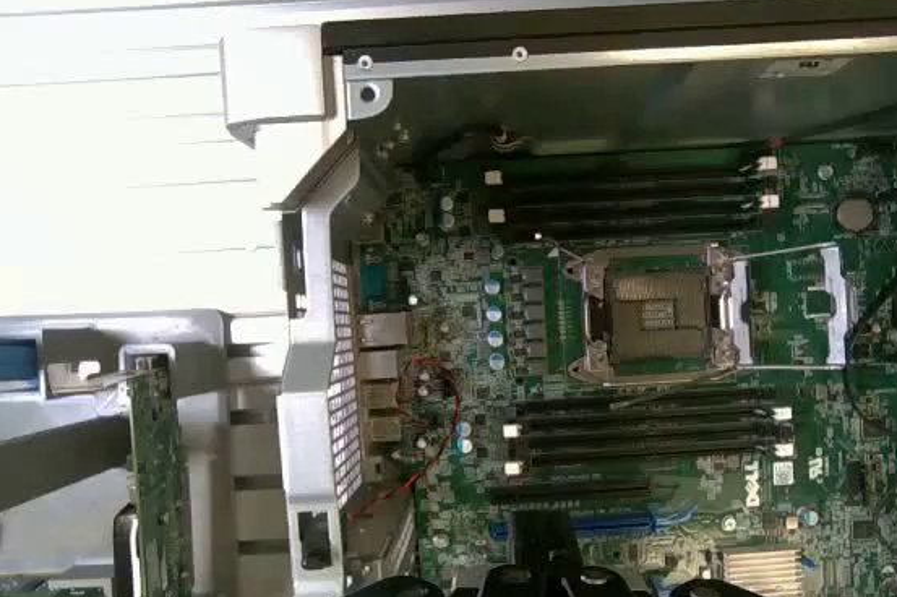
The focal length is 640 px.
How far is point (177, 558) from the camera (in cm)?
33.9
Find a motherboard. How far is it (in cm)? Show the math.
Location: (604, 336)
Endpoints: (625, 155), (635, 573)
Span in the image = sqrt((635 - 625)^2 + (573 - 155)^2) = 418 px
True span ≈ 23.8 cm
Depth = focal length * true span / span in the image = 640 * 23.8 / 418 = 36.4 cm
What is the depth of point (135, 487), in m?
0.297
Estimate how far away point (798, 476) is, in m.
0.366
